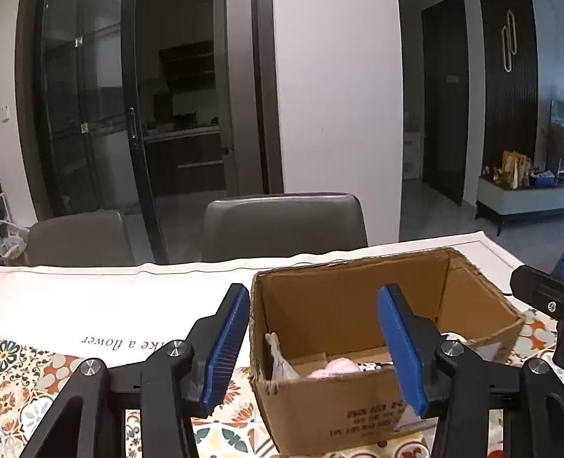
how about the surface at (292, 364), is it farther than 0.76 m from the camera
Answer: No.
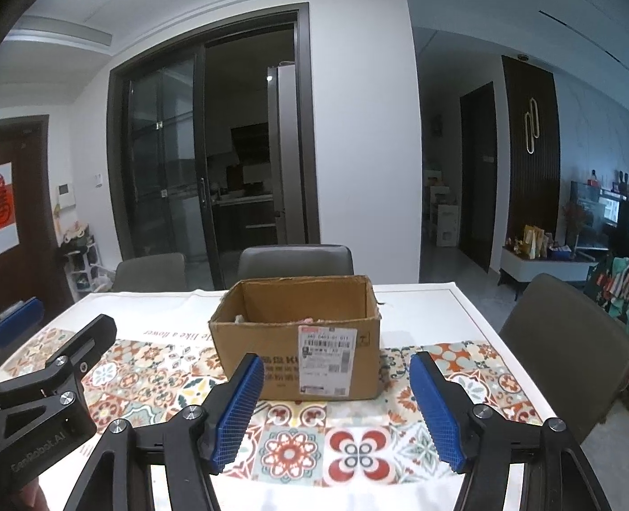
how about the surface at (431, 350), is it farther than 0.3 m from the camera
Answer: Yes.
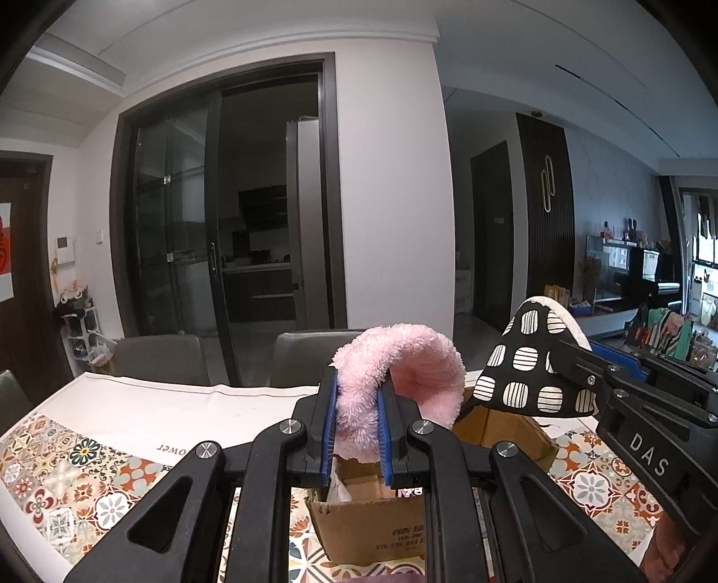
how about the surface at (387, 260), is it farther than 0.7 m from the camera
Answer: Yes.
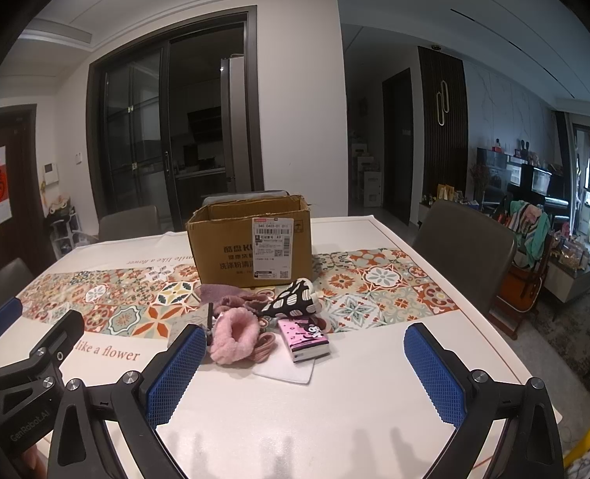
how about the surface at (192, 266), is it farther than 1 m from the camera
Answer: No.
